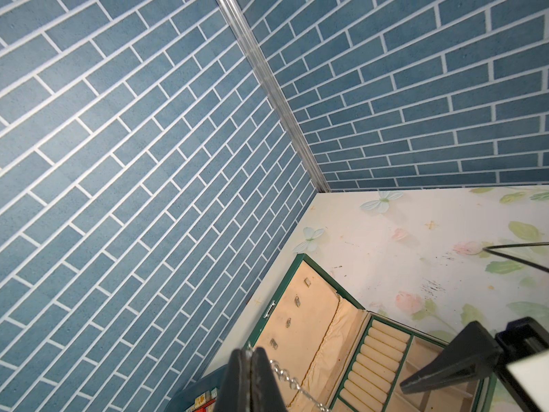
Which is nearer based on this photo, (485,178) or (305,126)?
(485,178)

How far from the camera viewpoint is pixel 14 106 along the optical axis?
357 mm

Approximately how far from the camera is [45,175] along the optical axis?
0.384 meters

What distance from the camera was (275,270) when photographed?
741 millimetres

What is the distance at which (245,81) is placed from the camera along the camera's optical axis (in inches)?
27.22

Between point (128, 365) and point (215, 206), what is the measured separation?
0.410 metres

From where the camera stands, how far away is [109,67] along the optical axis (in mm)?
453

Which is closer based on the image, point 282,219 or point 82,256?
point 82,256

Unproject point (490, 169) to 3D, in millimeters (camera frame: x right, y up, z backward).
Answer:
(491, 77, -601)

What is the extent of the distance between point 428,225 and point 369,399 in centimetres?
39.4

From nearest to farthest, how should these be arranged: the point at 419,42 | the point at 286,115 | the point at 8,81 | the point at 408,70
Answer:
the point at 8,81 < the point at 419,42 < the point at 408,70 < the point at 286,115

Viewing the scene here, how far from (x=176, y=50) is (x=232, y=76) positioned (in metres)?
0.160

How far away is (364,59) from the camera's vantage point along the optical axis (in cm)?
57.3

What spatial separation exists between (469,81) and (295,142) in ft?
1.457

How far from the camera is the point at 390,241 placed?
612mm

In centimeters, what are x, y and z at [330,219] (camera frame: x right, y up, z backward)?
(17.6, -4.6, -77.9)

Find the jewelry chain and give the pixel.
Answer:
[284,374]

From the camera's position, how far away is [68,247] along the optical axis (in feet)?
1.327
